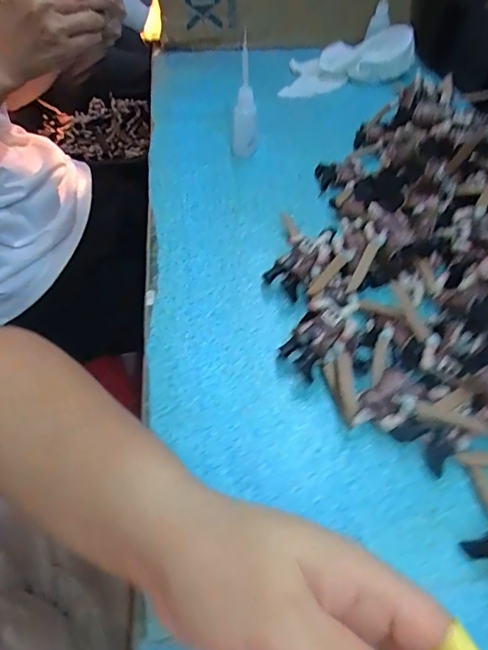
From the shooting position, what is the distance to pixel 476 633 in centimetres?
22.5

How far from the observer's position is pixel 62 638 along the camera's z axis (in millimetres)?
338

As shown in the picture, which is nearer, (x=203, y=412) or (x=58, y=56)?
(x=203, y=412)

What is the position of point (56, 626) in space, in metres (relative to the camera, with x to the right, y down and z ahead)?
(-0.143, 0.229, 0.342)

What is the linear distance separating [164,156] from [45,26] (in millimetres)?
155

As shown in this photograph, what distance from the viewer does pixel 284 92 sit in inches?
22.84

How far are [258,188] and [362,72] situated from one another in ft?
0.885

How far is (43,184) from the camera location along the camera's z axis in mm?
614

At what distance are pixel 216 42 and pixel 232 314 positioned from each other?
491 millimetres

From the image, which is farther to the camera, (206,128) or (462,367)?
(206,128)

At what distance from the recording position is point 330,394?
12.14 inches

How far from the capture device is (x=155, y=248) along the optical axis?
410mm

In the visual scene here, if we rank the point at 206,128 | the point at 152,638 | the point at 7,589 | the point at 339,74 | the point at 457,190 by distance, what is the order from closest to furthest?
the point at 152,638 → the point at 7,589 → the point at 457,190 → the point at 206,128 → the point at 339,74

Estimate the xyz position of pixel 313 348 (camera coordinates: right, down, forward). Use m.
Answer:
(0.046, 0.016, 0.302)

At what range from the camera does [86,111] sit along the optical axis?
3.436 feet

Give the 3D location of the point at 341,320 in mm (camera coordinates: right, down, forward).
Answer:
(66, -3, 307)

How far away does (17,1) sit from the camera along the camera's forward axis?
1.236ft

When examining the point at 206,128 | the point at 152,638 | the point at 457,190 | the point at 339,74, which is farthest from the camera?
the point at 339,74

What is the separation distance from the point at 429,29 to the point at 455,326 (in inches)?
19.17

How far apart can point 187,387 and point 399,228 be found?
0.202 meters

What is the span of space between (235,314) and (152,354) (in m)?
0.071

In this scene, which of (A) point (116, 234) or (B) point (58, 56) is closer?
(B) point (58, 56)

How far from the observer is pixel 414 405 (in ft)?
0.911
